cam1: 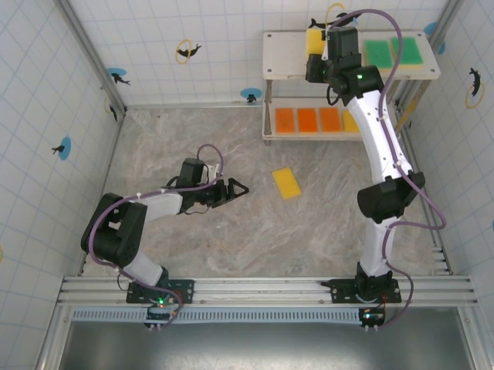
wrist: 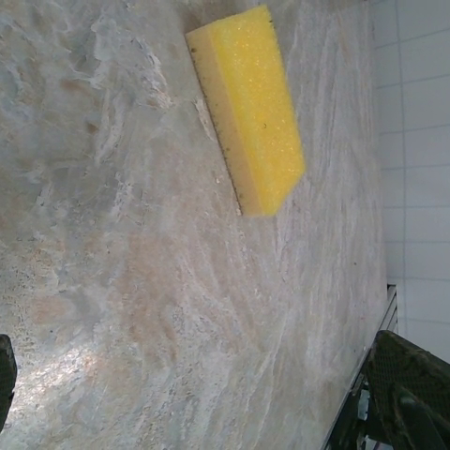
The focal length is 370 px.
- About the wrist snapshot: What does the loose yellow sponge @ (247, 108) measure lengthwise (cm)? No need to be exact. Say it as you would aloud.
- eleven centimetres
